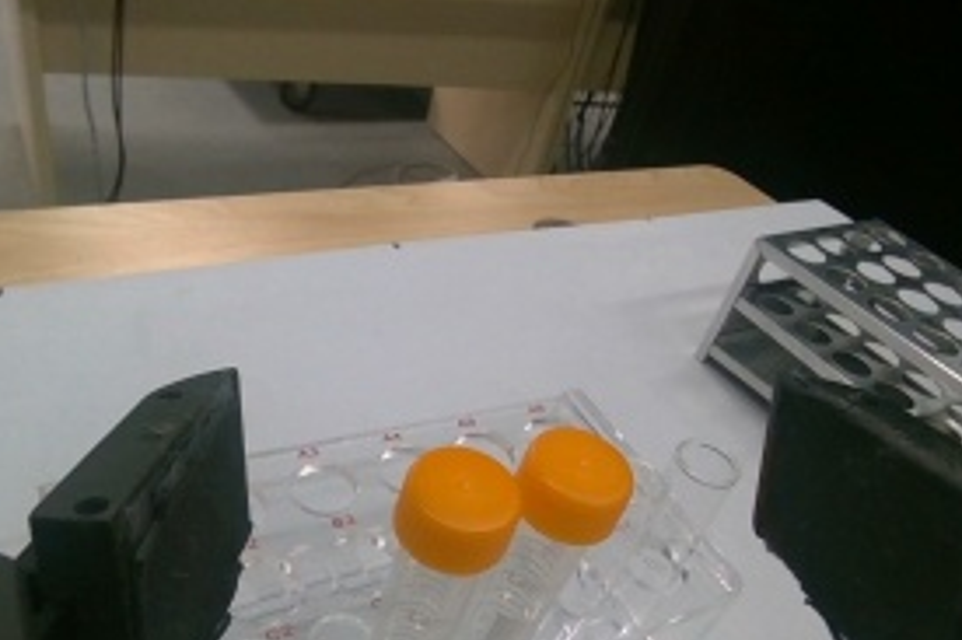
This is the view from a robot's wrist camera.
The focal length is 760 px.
Could you tell me the width of the orange cap at <460, 491>? Use millimeters.
19mm
i need the depth for the perforated metal rack at <844, 306>
Use millimeters.
328mm
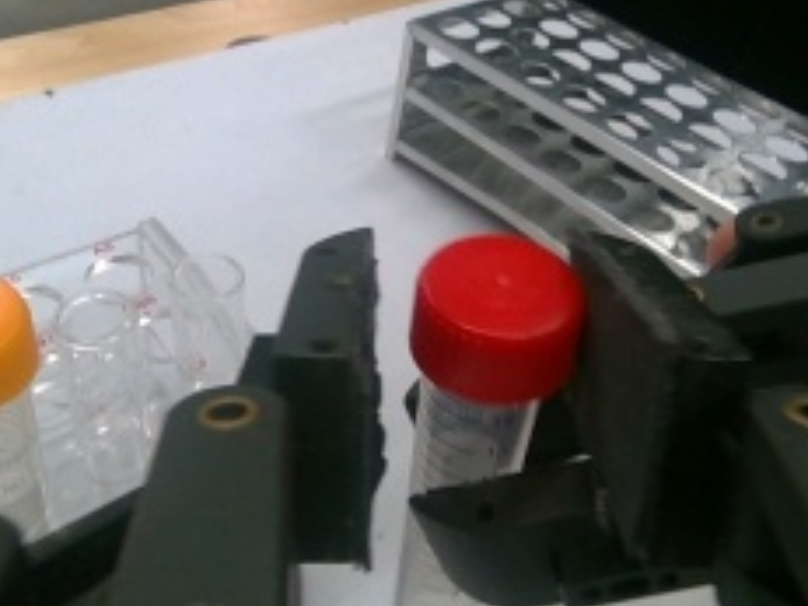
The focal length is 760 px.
Could you tell me the width of the red cap at <501, 303>? Use millimeters.
20mm
i need the depth for the perforated metal rack at <561, 117>
Use millimeters.
303mm
